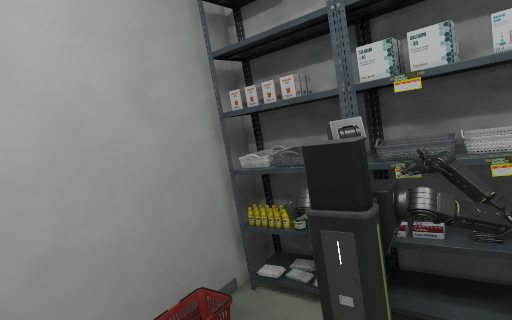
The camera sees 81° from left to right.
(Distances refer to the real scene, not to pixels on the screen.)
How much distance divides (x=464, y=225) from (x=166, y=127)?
5.163ft

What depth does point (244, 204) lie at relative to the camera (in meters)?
2.403

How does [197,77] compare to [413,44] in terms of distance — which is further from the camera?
[197,77]

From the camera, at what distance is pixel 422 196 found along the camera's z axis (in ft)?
3.205

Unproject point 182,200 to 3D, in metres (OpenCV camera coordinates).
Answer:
(-0.470, 0.259, 1.930)

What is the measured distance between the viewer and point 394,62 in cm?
138.5

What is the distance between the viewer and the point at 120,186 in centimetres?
161.6

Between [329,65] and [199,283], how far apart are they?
1.660m

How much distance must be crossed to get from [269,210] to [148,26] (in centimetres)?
137.0

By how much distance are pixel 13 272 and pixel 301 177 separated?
5.581 feet

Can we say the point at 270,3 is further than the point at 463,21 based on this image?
Yes

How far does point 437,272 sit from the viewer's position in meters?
1.810

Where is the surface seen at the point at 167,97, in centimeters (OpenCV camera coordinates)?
(-55.3, -39.1, 188.8)

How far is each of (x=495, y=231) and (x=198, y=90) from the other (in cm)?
177.0

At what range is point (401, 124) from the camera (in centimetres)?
176.4

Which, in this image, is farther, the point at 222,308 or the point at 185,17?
the point at 185,17

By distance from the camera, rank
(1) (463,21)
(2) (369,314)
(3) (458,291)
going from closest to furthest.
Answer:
(2) (369,314), (1) (463,21), (3) (458,291)

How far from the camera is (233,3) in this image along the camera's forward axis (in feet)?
7.299

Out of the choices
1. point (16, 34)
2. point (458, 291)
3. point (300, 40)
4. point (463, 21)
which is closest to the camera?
point (16, 34)

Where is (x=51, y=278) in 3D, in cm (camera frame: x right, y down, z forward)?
(-91.0, 52.7, 134.3)

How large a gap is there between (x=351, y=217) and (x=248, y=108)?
116.1 centimetres

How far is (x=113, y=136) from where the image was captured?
1603 millimetres

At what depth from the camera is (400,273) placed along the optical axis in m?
1.887
